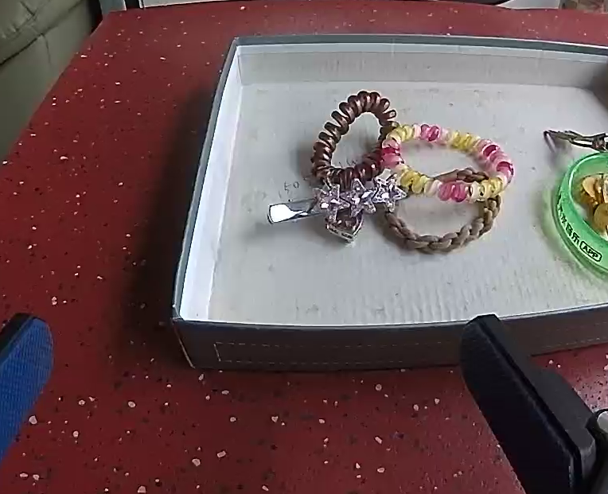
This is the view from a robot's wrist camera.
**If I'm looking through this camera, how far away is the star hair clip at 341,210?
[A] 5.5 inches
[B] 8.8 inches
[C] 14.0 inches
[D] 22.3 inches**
B

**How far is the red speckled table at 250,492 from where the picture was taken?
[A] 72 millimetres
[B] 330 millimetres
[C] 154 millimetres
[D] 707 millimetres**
C

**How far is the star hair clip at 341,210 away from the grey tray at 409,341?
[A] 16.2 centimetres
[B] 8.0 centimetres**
B

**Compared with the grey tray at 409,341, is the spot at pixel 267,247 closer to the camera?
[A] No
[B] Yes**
A

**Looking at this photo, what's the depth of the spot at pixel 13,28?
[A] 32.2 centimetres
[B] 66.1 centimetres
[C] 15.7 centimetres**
B

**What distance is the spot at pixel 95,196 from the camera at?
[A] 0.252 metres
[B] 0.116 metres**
A

